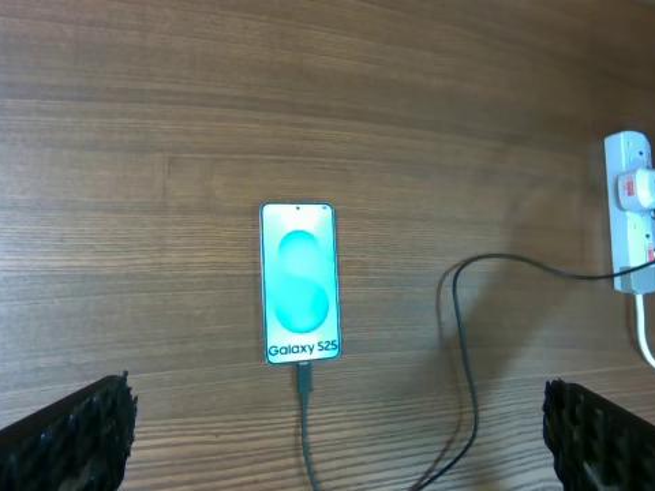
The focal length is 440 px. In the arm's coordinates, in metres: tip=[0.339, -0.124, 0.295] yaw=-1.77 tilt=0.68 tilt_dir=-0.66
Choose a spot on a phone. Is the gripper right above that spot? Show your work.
Phone: at (299, 243)
Where the gripper would land: (223, 332)
Offset right in the picture: about 0.064 m
Offset up in the picture: about 0.082 m
Picture right, in the arm's axes = (cos(yaw), sin(yaw)) = (cos(-1.77), sin(-1.77)) = (-0.198, -0.980)
Picture up, in the arm's axes = (-sin(yaw), cos(yaw)) = (0.980, -0.198)
Move = offset right * picture right + offset up * picture up = 0.064 * (-0.198, -0.980) + 0.082 * (0.980, -0.198) = (0.068, -0.079) m
Goal = tip + move = (0.339, -0.124) + (0.068, -0.079) = (0.407, -0.203) m
Distance to move = sqrt(0.068^2 + (-0.079)^2) = 0.104 m
Lined up (within 0.02 m)? 0.104 >= 0.02, so no
